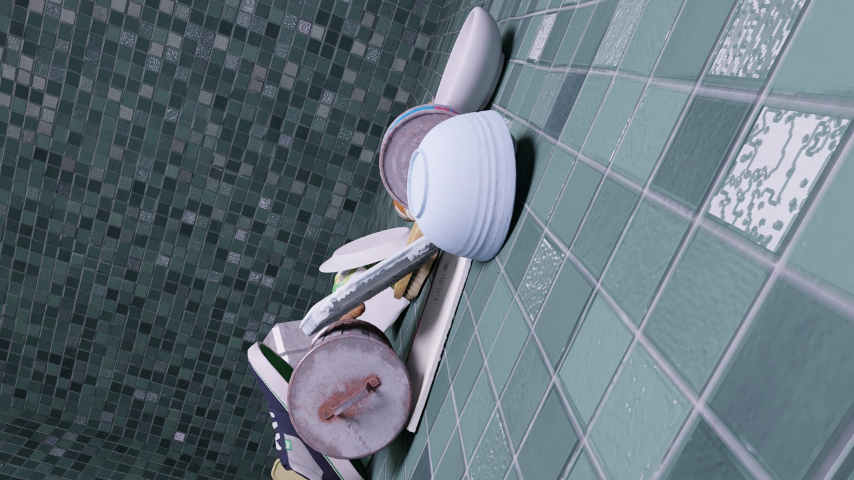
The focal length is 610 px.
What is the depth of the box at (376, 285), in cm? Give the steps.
Edge pixels: (299, 328), (433, 243)
Actual span ≈ 19.0 cm
Apparent span = √((433 − 299)² + (328 − 243)²) = 159 px
Distance = focal length × actual span ÷ apparent span = 610 × 19.0 ÷ 159 = 72.9 cm
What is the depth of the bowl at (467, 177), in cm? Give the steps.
Edge pixels: (482, 110), (482, 262)
Actual span ≈ 15.0 cm
Apparent span = 262 − 110 = 152 px
Distance = focal length × actual span ÷ apparent span = 610 × 15.0 ÷ 152 = 60.2 cm
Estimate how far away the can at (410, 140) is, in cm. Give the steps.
Edge pixels: (445, 105), (393, 199)
Actual span ≈ 13.1 cm
Apparent span = √((445 − 393)² + (199 − 105)²) = 107 px
Distance = focal length × actual span ÷ apparent span = 610 × 13.1 ÷ 107 = 74.7 cm
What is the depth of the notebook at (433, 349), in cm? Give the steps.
Edge pixels: (462, 257), (407, 429)
Actual span ≈ 21.5 cm
Apparent span = √((462 − 407)² + (429 − 257)²) = 181 px
Distance = focal length × actual span ÷ apparent span = 610 × 21.5 ÷ 181 = 72.5 cm
